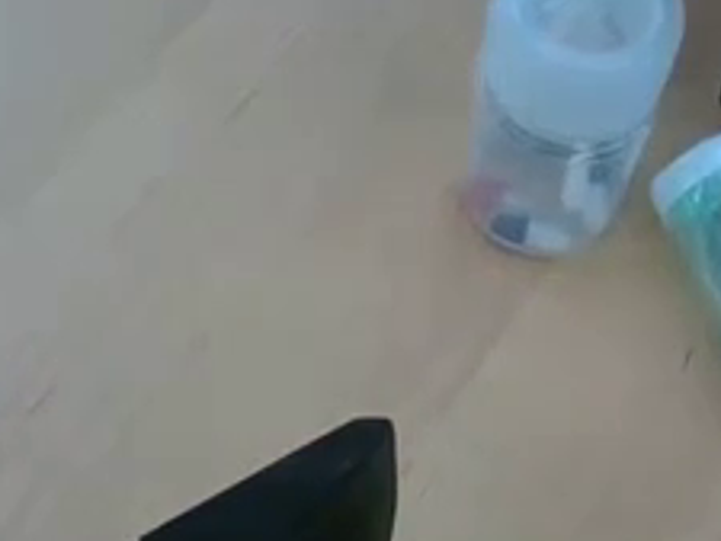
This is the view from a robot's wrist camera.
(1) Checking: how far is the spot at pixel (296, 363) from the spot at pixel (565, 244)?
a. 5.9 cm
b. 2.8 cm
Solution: a
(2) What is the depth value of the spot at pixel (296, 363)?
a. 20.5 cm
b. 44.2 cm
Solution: a
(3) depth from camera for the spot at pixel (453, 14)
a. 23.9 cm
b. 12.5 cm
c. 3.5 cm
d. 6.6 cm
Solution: a
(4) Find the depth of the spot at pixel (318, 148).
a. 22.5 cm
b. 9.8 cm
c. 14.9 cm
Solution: a
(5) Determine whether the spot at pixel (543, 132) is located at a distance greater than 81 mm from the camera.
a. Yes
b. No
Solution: a
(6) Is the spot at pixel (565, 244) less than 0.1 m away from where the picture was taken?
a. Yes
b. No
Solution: b
